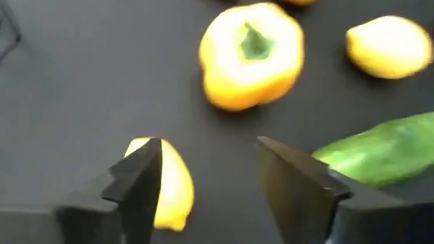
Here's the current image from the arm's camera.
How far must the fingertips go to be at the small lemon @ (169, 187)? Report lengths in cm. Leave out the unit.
7.3
